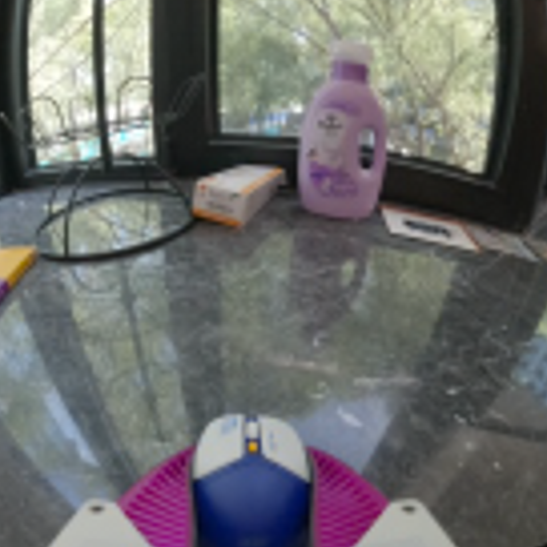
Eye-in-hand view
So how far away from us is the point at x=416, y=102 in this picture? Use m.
approx. 0.553 meters

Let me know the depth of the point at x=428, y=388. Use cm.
approx. 24.8 centimeters

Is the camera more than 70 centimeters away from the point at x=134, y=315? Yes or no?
no

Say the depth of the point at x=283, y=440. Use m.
approx. 0.132 meters

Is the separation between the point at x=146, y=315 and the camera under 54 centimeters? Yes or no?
yes

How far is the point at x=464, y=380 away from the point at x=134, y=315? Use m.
approx. 0.298 meters

